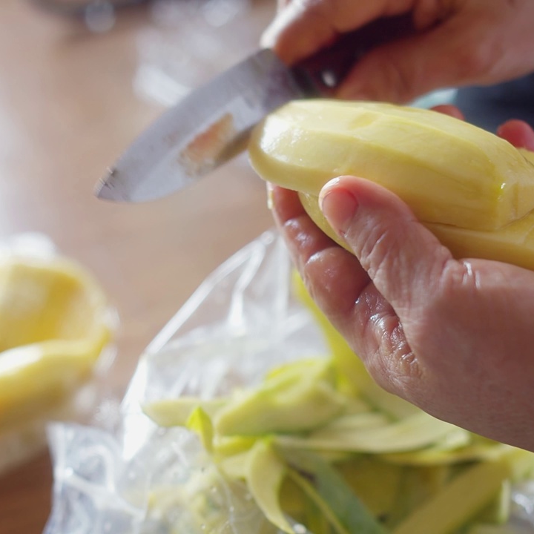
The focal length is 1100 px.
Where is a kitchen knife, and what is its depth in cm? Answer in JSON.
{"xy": [230, 114], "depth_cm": 43.3}
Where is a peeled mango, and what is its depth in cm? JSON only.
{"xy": [442, 182], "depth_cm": 34.7}
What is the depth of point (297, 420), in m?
0.432
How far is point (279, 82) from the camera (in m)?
0.459
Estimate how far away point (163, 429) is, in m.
0.448
